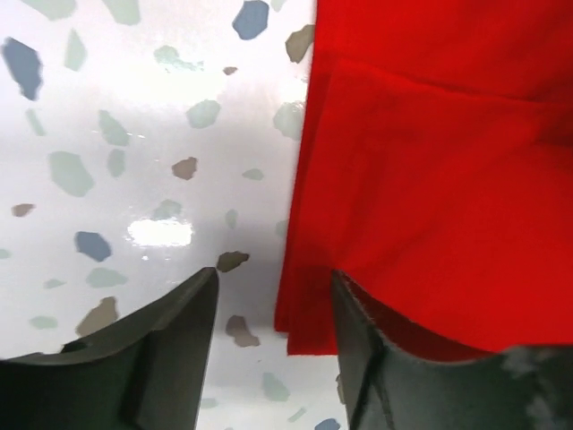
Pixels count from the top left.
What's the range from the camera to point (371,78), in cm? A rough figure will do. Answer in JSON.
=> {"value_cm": 14}
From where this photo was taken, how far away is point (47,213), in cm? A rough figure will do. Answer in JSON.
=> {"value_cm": 14}
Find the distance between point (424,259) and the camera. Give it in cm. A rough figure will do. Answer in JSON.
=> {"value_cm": 16}
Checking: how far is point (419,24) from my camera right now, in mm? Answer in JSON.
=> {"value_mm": 137}
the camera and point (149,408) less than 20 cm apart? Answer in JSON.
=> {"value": true}
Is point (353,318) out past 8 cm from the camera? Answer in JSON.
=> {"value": true}
